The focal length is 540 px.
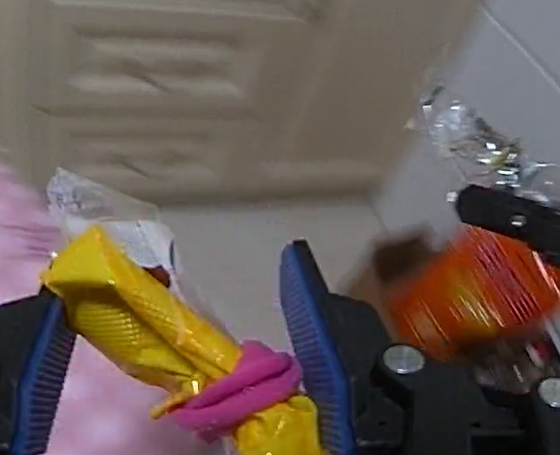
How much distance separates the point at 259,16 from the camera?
830 millimetres

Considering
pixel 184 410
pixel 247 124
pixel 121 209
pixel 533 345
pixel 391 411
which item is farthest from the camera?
pixel 247 124

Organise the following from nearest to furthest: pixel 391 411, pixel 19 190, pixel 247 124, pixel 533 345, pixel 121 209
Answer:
pixel 391 411
pixel 121 209
pixel 19 190
pixel 533 345
pixel 247 124

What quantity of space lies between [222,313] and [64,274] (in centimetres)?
100.1

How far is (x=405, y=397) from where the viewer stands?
7.7cm

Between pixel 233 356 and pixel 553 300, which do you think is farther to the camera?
pixel 553 300

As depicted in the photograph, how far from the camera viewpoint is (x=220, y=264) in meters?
1.16

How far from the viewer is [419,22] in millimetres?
952

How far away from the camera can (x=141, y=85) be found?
86.7 centimetres

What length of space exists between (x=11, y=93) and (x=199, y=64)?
1.068 feet

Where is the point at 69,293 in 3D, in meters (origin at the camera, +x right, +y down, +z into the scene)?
(-0.041, 0.014, 0.101)

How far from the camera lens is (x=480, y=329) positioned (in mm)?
946

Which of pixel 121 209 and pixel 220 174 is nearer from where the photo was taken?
pixel 121 209

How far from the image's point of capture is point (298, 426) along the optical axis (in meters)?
0.10

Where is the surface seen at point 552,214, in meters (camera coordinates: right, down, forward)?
(0.103, 0.000, 0.184)

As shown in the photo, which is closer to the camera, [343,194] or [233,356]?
[233,356]

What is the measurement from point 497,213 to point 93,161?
888 mm

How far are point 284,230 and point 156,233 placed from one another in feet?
3.72

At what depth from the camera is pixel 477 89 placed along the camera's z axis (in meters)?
1.02

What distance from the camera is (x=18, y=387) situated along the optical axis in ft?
0.24

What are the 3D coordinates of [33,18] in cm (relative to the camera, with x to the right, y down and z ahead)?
(-36.6, -30.7, 69.3)

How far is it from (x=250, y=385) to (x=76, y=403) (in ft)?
0.40

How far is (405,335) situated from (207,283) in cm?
41.9
